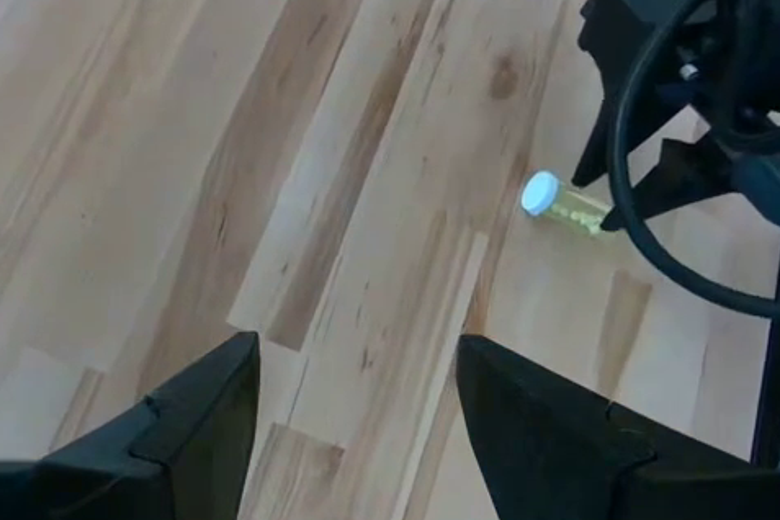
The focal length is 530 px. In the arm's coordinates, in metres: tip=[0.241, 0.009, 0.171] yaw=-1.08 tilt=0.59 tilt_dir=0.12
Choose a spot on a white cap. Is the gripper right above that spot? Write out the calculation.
White cap: pixel (543, 183)
Where the gripper would land: (260, 370)
Error right in the picture: about 0.172 m
Error up in the picture: about 0.113 m
Picture right, in the arm's axes = (cos(yaw), sin(yaw)) = (cos(-1.08), sin(-1.08)) = (0.471, -0.882)
Picture up, in the arm's axes = (-sin(yaw), cos(yaw)) = (0.882, 0.471)
Move = error right * picture right + error up * picture up = 0.172 * (0.471, -0.882) + 0.113 * (0.882, 0.471) = (0.181, -0.098) m
New position = tip + move = (0.241, 0.009) + (0.181, -0.098) = (0.422, -0.089) m
Length of the move = sqrt(0.181^2 + (-0.098)^2) = 0.206 m
Lined up (within 0.02 m)? 0.206 >= 0.02, so no
